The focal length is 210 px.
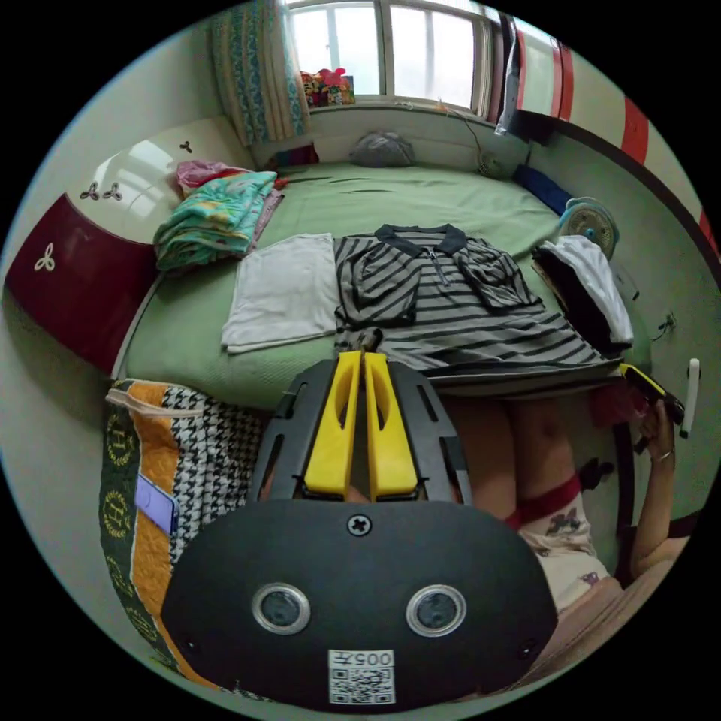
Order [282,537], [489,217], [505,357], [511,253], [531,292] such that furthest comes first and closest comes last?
[489,217] → [511,253] → [531,292] → [505,357] → [282,537]

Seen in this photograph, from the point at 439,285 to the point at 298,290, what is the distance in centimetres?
36.7

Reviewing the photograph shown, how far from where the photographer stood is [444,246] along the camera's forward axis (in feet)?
1.865

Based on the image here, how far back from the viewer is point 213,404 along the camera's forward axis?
0.442 m

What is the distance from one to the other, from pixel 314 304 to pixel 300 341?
0.102 metres

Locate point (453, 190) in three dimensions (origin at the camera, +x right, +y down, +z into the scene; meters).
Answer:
(0.506, -0.966, 0.864)

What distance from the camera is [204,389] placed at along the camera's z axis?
42.5cm

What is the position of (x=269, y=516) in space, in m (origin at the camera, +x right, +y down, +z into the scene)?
(-0.026, 0.043, 0.047)

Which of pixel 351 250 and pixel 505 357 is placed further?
pixel 351 250

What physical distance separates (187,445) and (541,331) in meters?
0.901

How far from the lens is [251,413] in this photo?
1.818 ft

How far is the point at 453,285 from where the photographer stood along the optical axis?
50.1cm

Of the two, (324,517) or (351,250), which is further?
(351,250)

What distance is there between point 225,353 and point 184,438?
0.739 feet

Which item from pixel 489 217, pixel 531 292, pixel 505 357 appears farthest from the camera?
pixel 489 217

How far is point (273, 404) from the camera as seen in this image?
0.447 m

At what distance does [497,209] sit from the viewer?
77.1 cm

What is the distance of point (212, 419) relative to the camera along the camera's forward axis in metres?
0.429

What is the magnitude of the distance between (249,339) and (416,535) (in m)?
0.510

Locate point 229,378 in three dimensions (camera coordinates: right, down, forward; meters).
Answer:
(-0.304, 0.032, 0.427)

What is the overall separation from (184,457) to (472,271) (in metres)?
0.868

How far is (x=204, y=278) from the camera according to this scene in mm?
580

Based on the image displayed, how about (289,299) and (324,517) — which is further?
(289,299)
